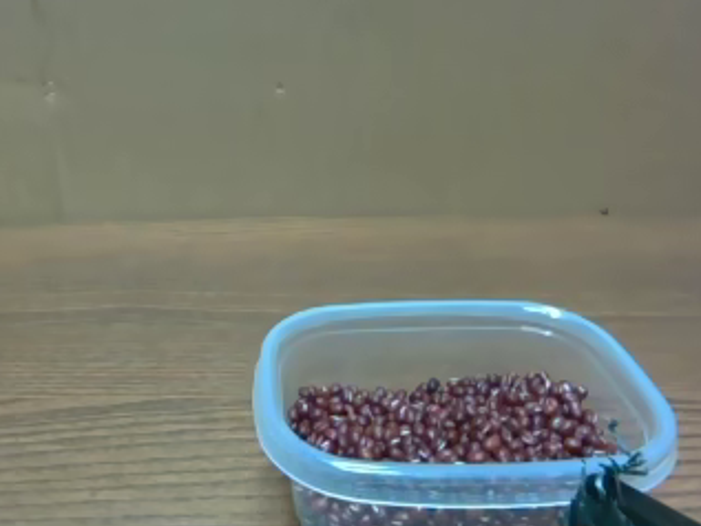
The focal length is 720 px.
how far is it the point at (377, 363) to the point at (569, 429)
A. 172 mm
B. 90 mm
B
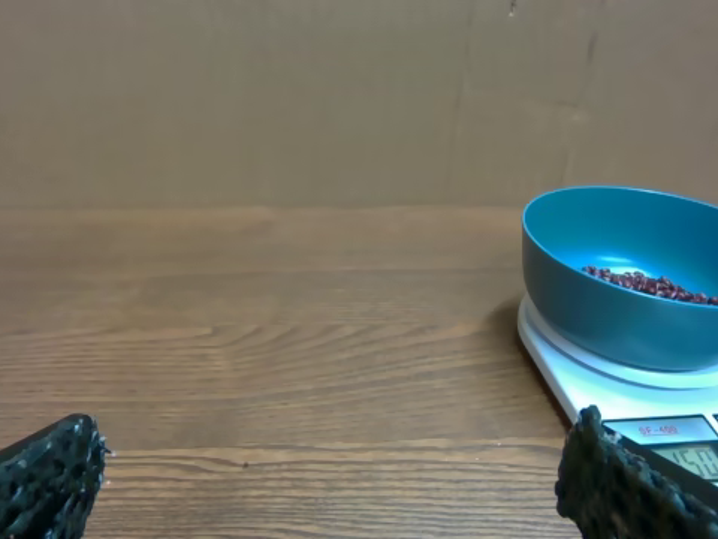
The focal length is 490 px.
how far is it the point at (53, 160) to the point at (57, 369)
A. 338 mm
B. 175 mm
A
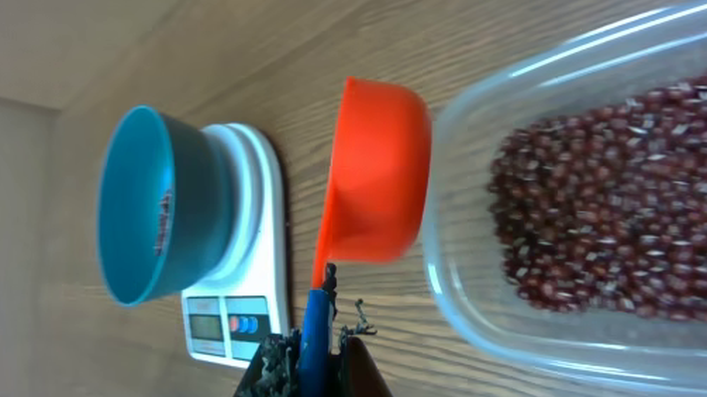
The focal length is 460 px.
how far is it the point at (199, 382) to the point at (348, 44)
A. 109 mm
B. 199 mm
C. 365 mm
C
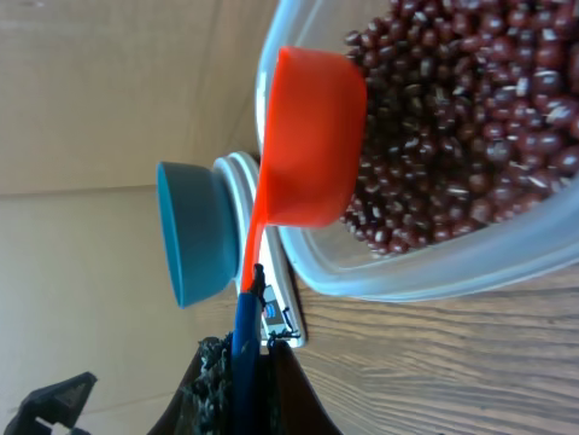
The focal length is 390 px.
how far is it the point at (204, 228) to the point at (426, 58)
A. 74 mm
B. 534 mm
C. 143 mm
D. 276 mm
D
